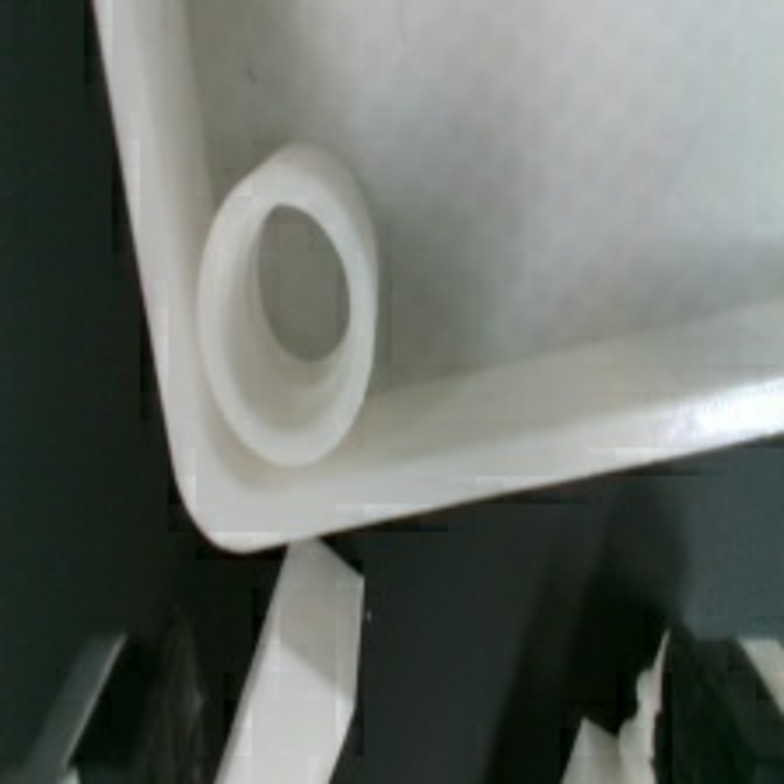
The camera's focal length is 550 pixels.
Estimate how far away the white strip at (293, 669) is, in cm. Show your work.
Actual size ≈ 2.4 cm
Opposite edges: (253, 657), (356, 689)
Apparent size = √((356 − 253)² + (689 − 657)²) = 108 px
Depth = focal length × actual size ÷ apparent size = 550 × 2.4 ÷ 108 = 12.2 cm
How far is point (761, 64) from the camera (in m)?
0.12
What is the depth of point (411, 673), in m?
0.15
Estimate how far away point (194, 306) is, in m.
0.11
